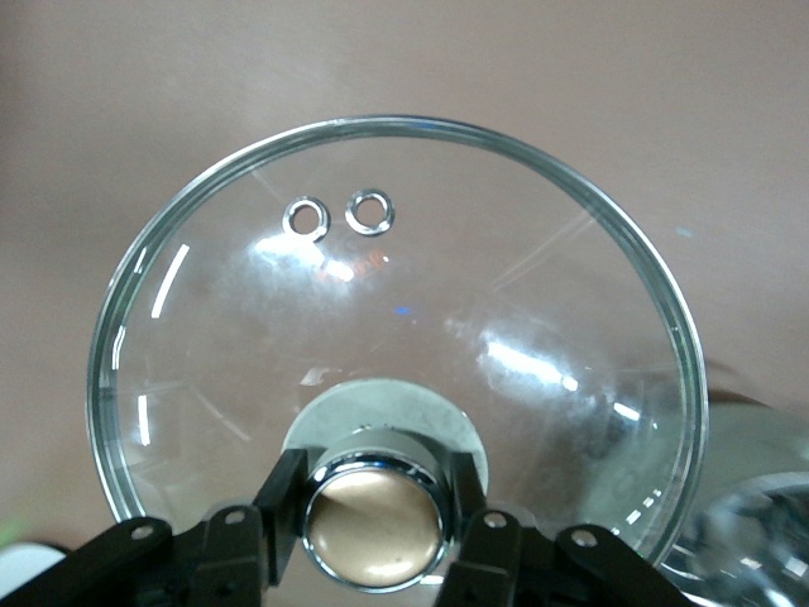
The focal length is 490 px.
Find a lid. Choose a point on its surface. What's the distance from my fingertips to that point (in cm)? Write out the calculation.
Where the fingertips would meet: at (377, 494), depth: about 16.4 cm
Lid: at (554, 372), depth: about 22.4 cm
Forward = object depth - fingertip depth = 22.4 - 16.4 = 6.0 cm
Right of the fingertips: about 7.7 cm
Down from the fingertips: about -3.3 cm
Total distance = sqrt(forward^2 + right^2 + down^2) = sqrt(6.0^2 + 7.7^2 + (-3.3)^2) = 10.3 cm
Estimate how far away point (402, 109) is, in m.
0.430
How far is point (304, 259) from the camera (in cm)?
19.6
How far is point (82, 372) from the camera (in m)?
0.509
